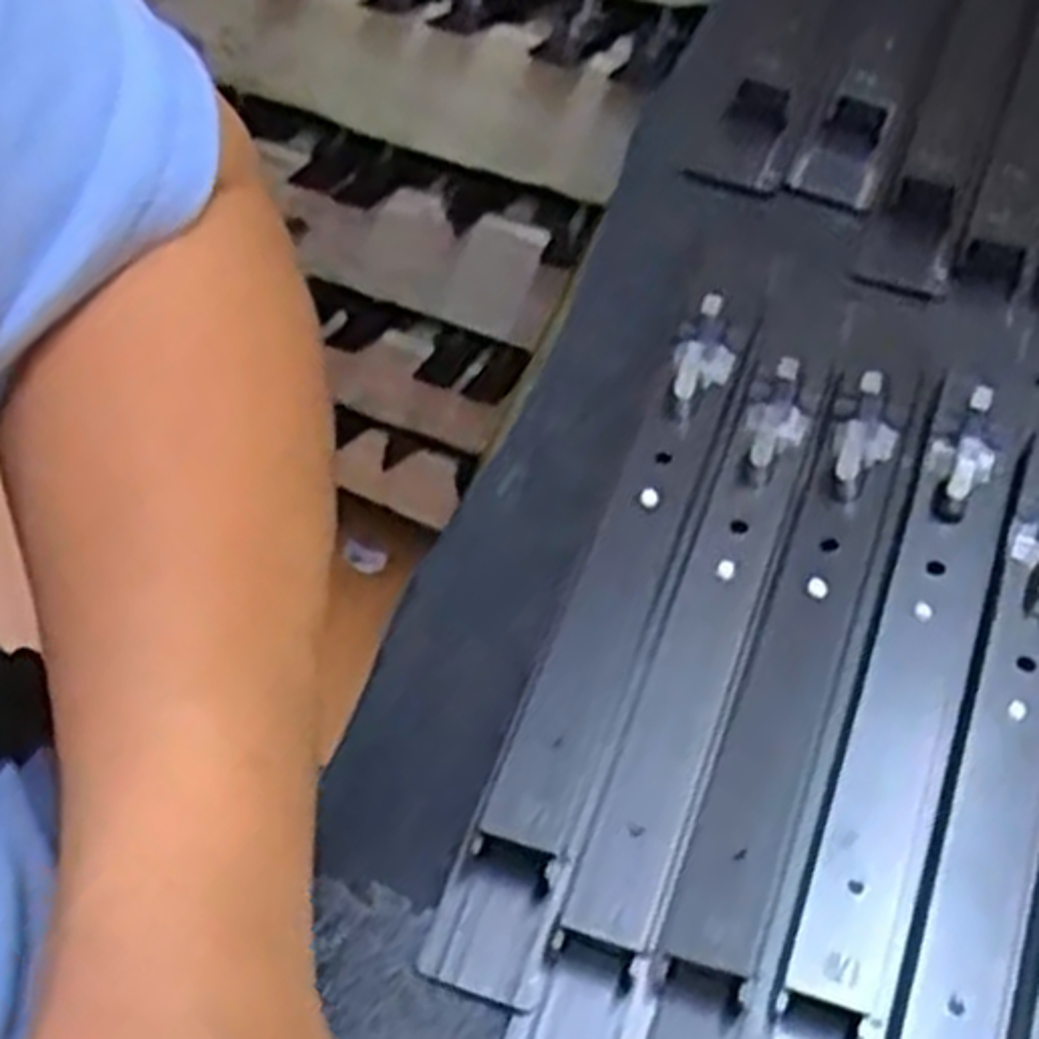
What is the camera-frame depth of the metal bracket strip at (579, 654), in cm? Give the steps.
Edge pixels: (719, 297), (471, 989)
Real size parallel to the image plane: about 16.2 cm
Size in the image = sqrt((719 - 471)^2 + (989 - 297)^2) = 735 px
Focal length: about 1470 px
Distance = focal length * real size / size in the image = 1470 * 16.2 / 735 = 32.4 cm
